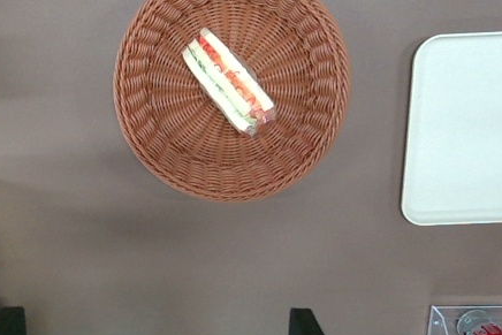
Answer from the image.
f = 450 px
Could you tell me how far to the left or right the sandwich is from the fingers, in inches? Around 2 inches right.
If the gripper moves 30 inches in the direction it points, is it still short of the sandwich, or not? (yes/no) No
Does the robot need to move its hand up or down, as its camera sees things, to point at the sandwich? Go up to aim at the sandwich.
